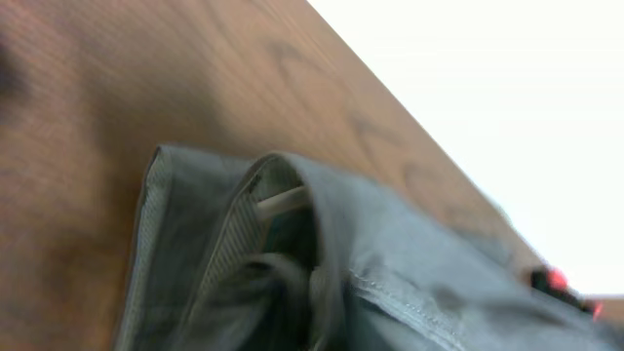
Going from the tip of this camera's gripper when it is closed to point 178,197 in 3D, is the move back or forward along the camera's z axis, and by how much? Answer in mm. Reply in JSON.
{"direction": "forward", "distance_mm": 89}

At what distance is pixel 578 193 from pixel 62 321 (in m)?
0.628

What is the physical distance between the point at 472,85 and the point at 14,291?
0.418m

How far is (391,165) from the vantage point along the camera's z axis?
367 mm

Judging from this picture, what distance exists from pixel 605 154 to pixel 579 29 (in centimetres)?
20.8

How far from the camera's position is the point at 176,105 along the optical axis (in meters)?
0.201

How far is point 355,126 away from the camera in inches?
13.24

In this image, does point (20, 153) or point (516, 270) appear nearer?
point (20, 153)

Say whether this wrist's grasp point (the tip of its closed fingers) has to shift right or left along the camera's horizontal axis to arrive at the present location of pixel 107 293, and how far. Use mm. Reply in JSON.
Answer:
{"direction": "left", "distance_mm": 99}

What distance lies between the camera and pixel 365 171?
0.326 meters

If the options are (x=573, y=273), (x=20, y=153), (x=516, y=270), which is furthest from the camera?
(x=573, y=273)

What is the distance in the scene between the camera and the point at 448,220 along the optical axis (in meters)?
0.434

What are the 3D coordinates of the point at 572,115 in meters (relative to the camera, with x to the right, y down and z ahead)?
(0.305, -0.072, 0.370)

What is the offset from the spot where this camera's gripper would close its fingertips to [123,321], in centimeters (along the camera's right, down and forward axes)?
(-9.2, 3.7, 5.7)

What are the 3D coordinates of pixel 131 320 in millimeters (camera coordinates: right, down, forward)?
(-90, 71, 154)

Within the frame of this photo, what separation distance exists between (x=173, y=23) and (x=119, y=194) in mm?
124

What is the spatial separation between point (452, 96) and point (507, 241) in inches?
13.96

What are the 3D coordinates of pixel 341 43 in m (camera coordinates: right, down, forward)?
(0.031, -0.151, 0.360)

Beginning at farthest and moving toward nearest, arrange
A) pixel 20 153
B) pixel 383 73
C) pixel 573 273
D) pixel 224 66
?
pixel 573 273, pixel 383 73, pixel 224 66, pixel 20 153

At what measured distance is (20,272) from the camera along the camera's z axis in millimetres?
132

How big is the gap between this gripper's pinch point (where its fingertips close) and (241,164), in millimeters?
142

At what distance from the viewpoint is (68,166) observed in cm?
15.3

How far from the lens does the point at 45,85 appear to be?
0.510ft

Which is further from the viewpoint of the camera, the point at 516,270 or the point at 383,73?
the point at 516,270

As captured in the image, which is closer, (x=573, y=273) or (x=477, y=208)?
(x=477, y=208)

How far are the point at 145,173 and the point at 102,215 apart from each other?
3.1 centimetres

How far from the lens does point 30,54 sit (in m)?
0.155
